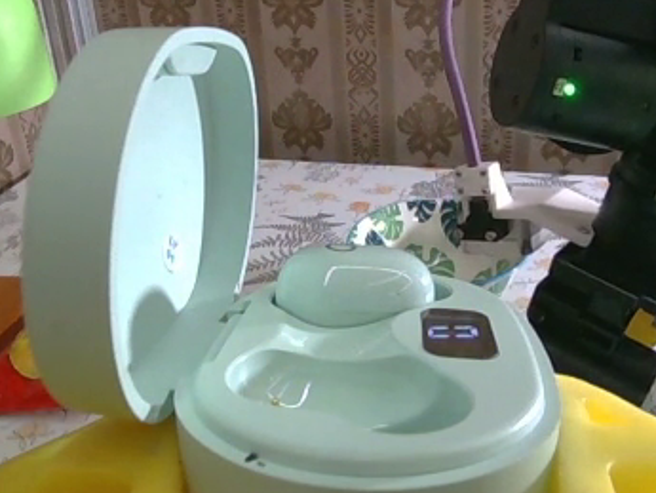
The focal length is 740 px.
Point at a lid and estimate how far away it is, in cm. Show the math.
Pixel: (115, 113)
Opposite edges: (110, 415), (165, 29)
Apparent size = sqrt((165 - 110)^2 + (415 - 29)^2) = 390 px
Real size: about 4.5 cm
Depth = focal length * real size / apparent size = 740 * 4.5 / 390 = 8.5 cm
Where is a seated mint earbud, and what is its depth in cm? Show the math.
Pixel: (329, 284)
Opposite edges: (278, 286), (432, 286)
Apparent size = 432 - 278 = 154 px
Real size: about 2.1 cm
Depth = focal length * real size / apparent size = 740 * 2.1 / 154 = 10.1 cm
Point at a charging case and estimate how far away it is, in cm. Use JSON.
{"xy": [364, 404], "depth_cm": 8.0}
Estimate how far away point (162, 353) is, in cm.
10.0
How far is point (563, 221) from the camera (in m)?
0.372
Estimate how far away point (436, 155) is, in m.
0.796
